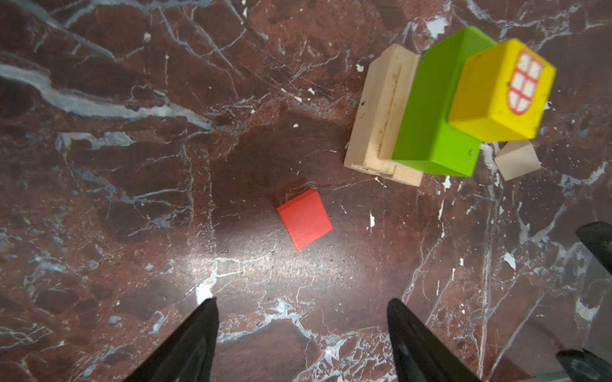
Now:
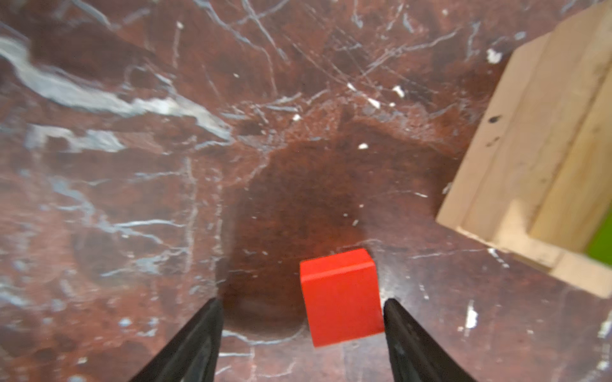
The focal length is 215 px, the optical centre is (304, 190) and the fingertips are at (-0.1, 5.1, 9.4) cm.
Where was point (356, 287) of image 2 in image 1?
[310, 209]
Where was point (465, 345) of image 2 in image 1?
[371, 238]
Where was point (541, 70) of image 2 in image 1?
[377, 76]
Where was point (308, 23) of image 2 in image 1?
[252, 53]
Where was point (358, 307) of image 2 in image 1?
[313, 220]
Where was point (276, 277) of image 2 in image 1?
[254, 216]
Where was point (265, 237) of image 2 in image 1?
[243, 190]
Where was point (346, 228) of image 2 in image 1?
[293, 177]
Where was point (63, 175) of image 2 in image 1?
[88, 166]
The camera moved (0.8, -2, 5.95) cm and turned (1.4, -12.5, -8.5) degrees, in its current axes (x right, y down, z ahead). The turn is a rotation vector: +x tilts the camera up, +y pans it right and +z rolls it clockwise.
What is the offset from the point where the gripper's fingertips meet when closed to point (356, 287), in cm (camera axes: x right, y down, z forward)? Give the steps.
In image 1: (310, 209)
Lens distortion: small
Without the rotation = (310, 209) rotated by (-1.4, 12.5, 8.5) degrees = (354, 219)
Shift in y = 219 − 287 = -68 px
Pixels from centre = 219 − 190 = 29 px
Depth = (focal length × move down − pixels from centre × move ahead) / shift = (215 × (-2) − 29 × 5.95) / (-68) = (-430 − 172.55) / (-68) = -602.55 / (-68) = 8.9 cm
Right of the camera ≈ 2.2 cm
Down from the camera ≈ 3.8 cm
From the fingertips = (right, down, depth) − fingertips = (2.2, 3.8, 8.9) − (-0.1, 5.1, 9.4) = (2.3, -1.3, -0.5) cm
Between the fingers? maybe
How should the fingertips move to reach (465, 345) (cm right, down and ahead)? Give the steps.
In image 1: (371, 238)
Lens distortion: small
Without the rotation = (371, 238) rotated by (-1.4, 12.5, 8.5) degrees = (418, 263)
Shift in y = 263 − 345 = -82 px
Pixels from centre = 263 − 190 = 73 px
Depth = (focal length × move down − pixels from centre × move ahead) / shift = (215 × (-2) − 73 × 5.95) / (-82) = (-430 − 434.35) / (-82) = -864.35 / (-82) = 10.5 cm
Right of the camera ≈ 7.9 cm
Down from the camera ≈ 7.1 cm
From the fingertips = (right, down, depth) − fingertips = (7.9, 7.1, 10.5) − (-0.1, 5.1, 9.4) = (8.0, 2.0, 1.1) cm
Between the fingers? no
